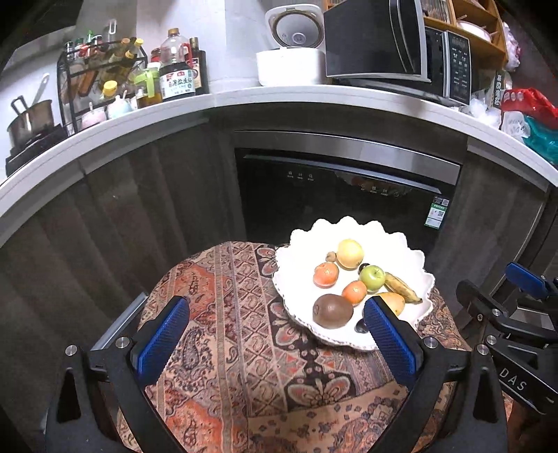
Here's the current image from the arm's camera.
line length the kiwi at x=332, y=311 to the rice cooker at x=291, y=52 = 75 cm
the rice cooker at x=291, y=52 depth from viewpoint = 51 cm
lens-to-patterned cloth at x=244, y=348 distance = 30 cm
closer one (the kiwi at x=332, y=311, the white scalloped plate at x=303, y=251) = the kiwi
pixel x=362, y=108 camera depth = 37 cm
